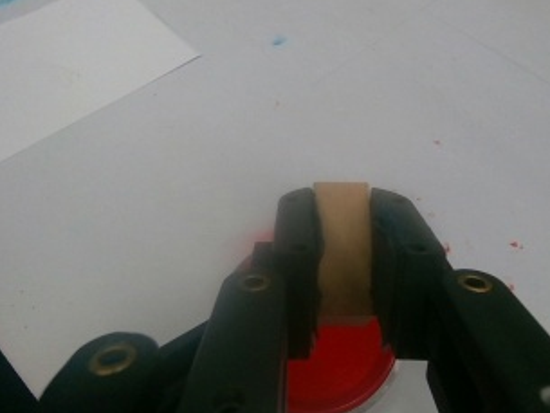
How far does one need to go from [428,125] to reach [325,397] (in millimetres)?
174

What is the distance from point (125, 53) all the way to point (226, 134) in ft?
0.310

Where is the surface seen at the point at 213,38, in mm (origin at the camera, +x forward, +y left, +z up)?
(273, 41, 115)

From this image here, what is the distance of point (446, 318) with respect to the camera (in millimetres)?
66

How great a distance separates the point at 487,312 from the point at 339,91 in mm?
213

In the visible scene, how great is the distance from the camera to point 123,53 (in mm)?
262

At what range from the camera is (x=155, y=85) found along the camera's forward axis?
249 millimetres

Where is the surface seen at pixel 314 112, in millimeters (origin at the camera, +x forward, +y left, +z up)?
(242, -25, 58)

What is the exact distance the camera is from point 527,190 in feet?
0.715

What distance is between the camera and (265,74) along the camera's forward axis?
0.845 feet

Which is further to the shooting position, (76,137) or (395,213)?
(76,137)

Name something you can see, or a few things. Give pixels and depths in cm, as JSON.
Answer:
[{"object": "red dish", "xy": [334, 377], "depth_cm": 15.2}]

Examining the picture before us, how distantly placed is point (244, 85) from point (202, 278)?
0.423ft

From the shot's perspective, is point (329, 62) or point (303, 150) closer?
point (303, 150)

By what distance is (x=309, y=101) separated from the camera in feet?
0.810

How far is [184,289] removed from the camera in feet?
0.604

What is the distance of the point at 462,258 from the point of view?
195 mm

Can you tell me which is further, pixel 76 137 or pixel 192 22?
pixel 192 22
